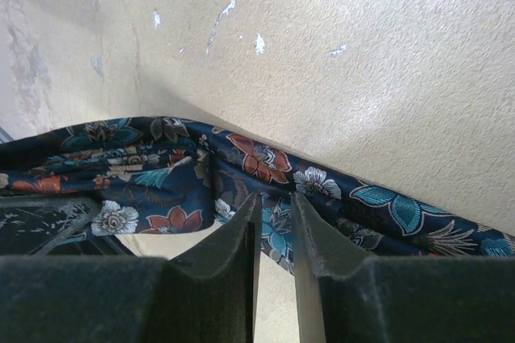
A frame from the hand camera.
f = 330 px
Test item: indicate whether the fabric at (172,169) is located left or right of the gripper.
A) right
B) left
B
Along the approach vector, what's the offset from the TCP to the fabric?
1.8 centimetres
